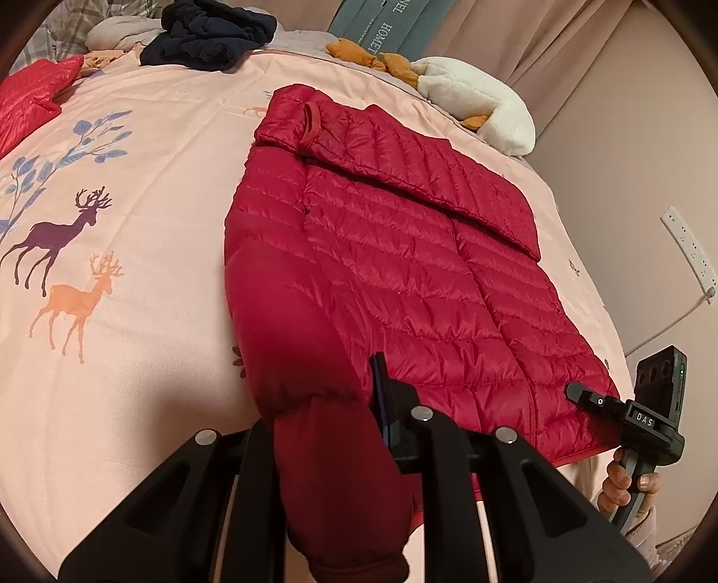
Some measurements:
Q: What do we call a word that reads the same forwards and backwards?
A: It's called a palindrome.
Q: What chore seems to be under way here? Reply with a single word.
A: Folding
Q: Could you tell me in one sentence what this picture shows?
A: A wide-angle view from a gripper shows a puffy red quilted garment being handled on a pale bed sheet printed with deer, with a hand holding another black device at the right.
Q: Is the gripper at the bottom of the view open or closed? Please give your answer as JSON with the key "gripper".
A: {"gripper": "closed"}
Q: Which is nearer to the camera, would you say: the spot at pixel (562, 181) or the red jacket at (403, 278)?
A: The red jacket at (403, 278).
